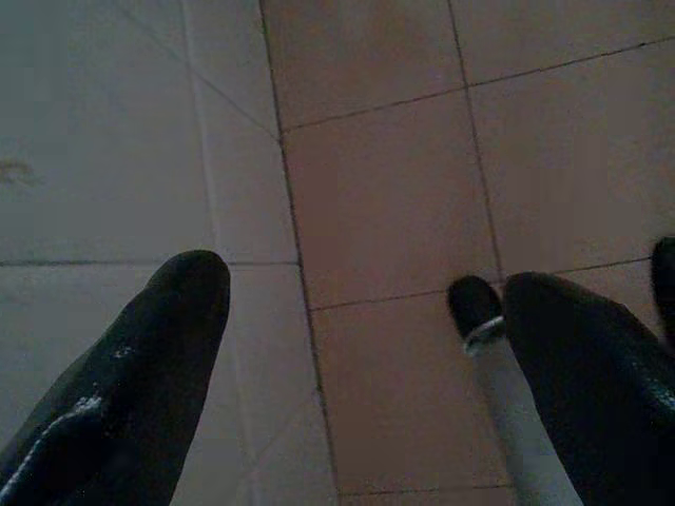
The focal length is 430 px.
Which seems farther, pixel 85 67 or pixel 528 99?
pixel 528 99

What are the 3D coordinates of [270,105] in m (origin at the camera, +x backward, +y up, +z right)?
(-0.658, 0.228, -0.106)

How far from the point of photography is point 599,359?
0.068 metres

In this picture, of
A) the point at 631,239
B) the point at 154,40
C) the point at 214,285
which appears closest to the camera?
the point at 214,285

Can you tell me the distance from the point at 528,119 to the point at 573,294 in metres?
0.612

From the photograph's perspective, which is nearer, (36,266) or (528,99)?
(36,266)

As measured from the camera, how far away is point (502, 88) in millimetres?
619

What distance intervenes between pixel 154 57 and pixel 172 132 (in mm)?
62

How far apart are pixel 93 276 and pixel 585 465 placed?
0.851ft

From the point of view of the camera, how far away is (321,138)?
0.677m

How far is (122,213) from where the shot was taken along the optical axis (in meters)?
0.282

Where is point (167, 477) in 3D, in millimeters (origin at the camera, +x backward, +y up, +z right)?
(-71, -38, -29)

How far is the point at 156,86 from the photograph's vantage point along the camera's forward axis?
34.7 centimetres

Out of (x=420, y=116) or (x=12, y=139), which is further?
(x=420, y=116)

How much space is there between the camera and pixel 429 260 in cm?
63.9

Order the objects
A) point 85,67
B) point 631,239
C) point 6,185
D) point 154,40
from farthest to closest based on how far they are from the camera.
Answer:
1. point 631,239
2. point 154,40
3. point 85,67
4. point 6,185

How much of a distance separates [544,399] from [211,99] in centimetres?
43.6

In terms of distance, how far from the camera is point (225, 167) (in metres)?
0.449

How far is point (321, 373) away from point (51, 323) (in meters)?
0.494

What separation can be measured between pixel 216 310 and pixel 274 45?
0.700 metres

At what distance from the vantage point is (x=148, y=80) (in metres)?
0.337

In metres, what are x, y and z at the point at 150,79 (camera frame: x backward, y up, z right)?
(-0.339, 0.139, -0.151)

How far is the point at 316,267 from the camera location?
679 millimetres
